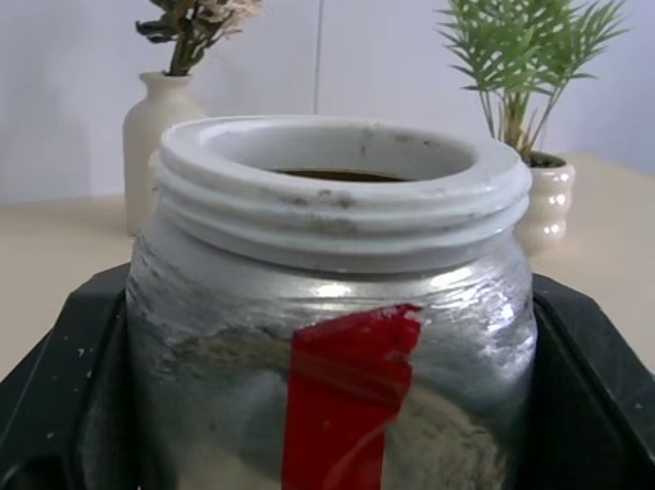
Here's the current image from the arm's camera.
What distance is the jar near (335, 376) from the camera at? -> about 60 millimetres
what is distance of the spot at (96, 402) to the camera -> about 61 millimetres
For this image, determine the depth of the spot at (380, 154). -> about 87 millimetres
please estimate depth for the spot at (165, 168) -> about 67 millimetres
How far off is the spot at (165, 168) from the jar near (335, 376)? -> about 29 millimetres
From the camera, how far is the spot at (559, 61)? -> about 513 millimetres
